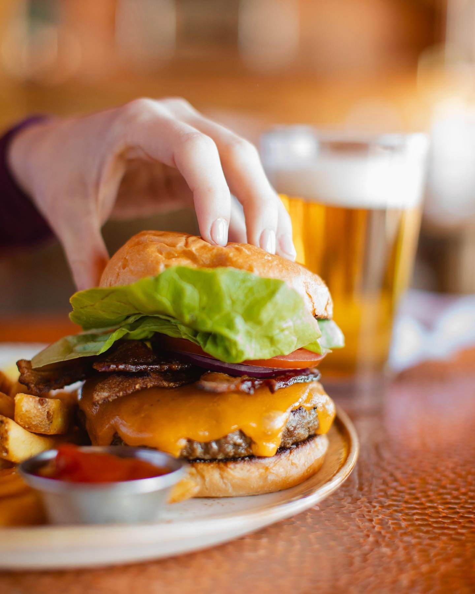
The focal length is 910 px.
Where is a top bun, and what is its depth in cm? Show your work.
Pixel: (210, 256)
Edge pixels: (117, 250), (324, 282)
Size in pixels = sqrt((324 - 117)**2 + (282 - 250)**2) = 209 px
Real size ~ 9.5 cm
Depth = focal length * real size / size in pixels = 910 * 9.5 / 209 = 41.4 cm
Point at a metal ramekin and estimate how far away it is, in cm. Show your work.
Pixel: (105, 494)
Edge pixels: (30, 486), (184, 475)
Size in pixels = sqrt((184 - 30)**2 + (486 - 475)**2) = 154 px
Real size ~ 5.7 cm
Depth = focal length * real size / size in pixels = 910 * 5.7 / 154 = 33.7 cm
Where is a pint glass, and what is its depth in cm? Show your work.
Pixel: (352, 228)
Edge pixels: (338, 135), (377, 376)
Size in pixels = sqrt((377 - 338)**2 + (376 - 135)**2) = 244 px
Real size ~ 15.4 cm
Depth = focal length * real size / size in pixels = 910 * 15.4 / 244 = 57.4 cm
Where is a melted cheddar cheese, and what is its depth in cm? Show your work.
Pixel: (202, 415)
Edge pixels: (86, 421), (334, 410)
Size in pixels = sqrt((334 - 86)**2 + (421 - 410)**2) = 248 px
Real size ~ 10.9 cm
Depth = focal length * real size / size in pixels = 910 * 10.9 / 248 = 40.0 cm
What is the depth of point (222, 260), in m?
0.404
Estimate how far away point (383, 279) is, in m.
0.584
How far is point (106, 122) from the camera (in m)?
0.507
